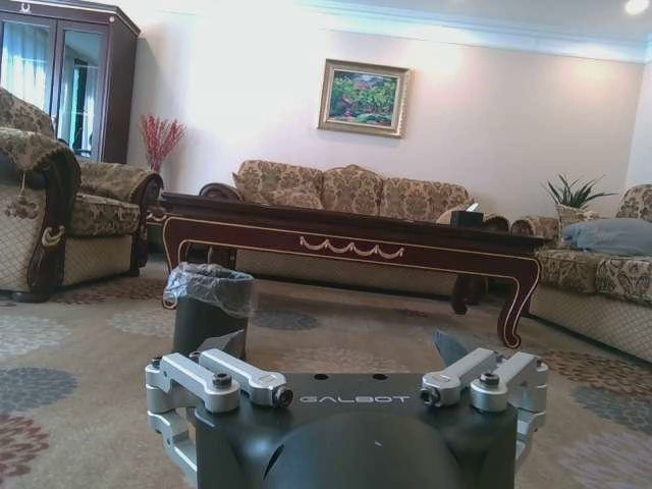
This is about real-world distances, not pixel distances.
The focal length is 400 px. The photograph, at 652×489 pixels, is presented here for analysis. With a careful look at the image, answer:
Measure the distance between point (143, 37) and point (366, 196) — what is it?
102.37 inches

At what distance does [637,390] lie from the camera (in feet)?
4.473

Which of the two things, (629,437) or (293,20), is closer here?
(629,437)

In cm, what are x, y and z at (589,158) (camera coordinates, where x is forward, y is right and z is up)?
(374.8, 253.8, 84.3)

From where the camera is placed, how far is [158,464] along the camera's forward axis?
26.79 inches

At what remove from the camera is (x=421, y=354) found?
151.8 cm

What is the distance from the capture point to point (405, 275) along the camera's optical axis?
281.4 centimetres

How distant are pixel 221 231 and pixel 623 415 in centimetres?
154.2

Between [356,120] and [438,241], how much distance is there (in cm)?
235.2

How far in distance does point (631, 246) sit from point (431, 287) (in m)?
1.193

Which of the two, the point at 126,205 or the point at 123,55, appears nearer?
the point at 126,205

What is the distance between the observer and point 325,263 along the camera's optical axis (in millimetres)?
2792

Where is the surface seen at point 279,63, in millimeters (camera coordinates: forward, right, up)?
(3744, -392, 1730)

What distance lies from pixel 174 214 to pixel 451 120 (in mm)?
2979

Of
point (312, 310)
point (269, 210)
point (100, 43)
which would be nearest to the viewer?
point (269, 210)

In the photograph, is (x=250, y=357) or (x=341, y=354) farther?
(x=341, y=354)

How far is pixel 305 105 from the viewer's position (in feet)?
12.352

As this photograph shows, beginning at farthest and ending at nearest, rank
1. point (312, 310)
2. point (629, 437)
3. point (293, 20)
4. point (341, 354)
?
point (293, 20), point (312, 310), point (341, 354), point (629, 437)

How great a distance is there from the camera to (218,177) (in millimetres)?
3784

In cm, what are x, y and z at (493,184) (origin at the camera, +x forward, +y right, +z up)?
(376.9, 163.1, 59.2)

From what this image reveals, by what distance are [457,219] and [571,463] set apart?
1.179m

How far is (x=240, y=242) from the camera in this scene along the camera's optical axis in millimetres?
1732

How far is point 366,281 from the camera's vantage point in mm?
2886
